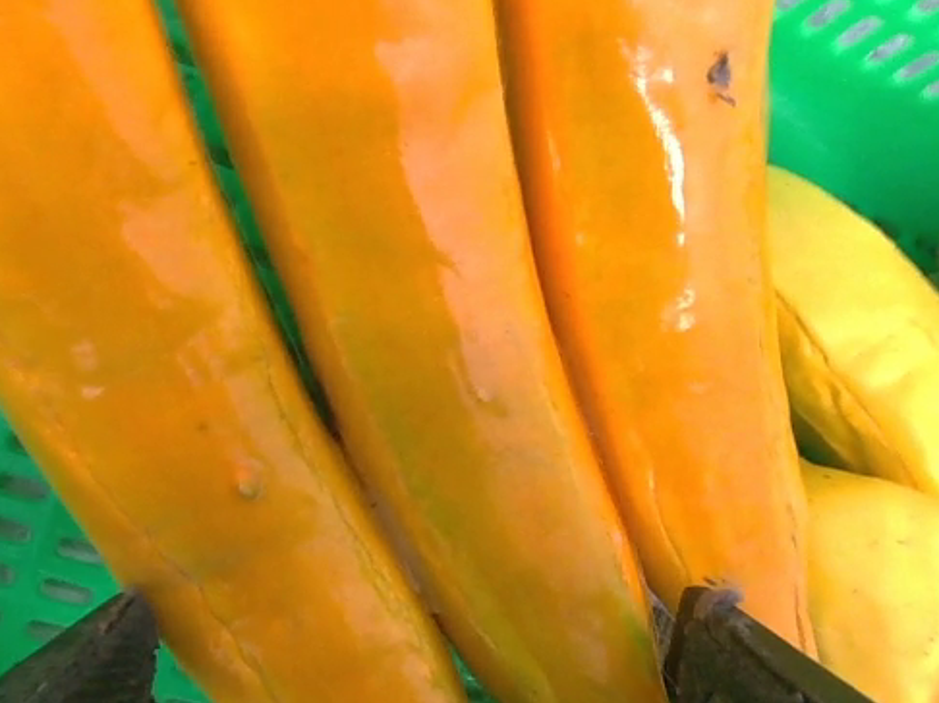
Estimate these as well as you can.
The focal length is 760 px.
Looking down the gripper's axis, how far ahead of the tips is the wrinkled yellow fruit near (912,626)? Answer in a sentence.
In the pointing direction, the distance still to close between the jaws and the wrinkled yellow fruit near (912,626) is 11mm.

How far must I translate sideways so my jaws align with the wrinkled yellow fruit near (912,626)? Answer in a sentence.
Lining my fingers up with the wrinkled yellow fruit near (912,626) takes a sideways move of 72mm right.

